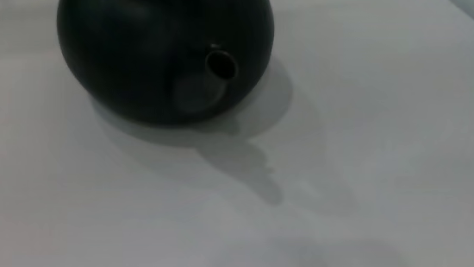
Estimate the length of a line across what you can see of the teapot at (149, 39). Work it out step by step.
Actual size ≈ 12.0 cm
Edge pixels: (59, 39), (272, 39)
Size in the image = 272 - 59 = 213 px
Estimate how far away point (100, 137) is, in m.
0.30
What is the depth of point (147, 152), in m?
0.30
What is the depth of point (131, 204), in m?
0.27
